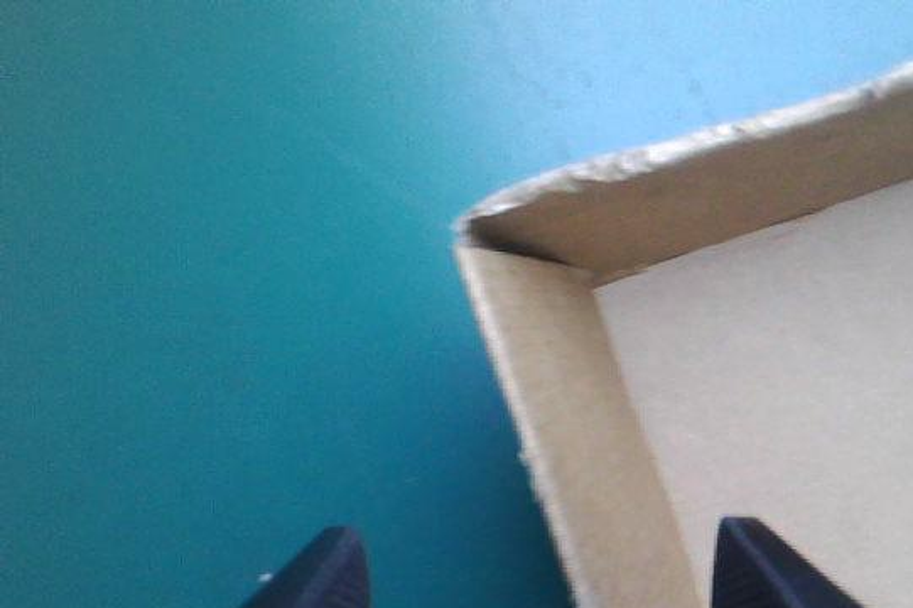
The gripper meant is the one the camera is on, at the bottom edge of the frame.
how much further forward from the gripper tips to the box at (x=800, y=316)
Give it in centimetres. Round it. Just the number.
14
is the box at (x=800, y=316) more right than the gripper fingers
Yes.
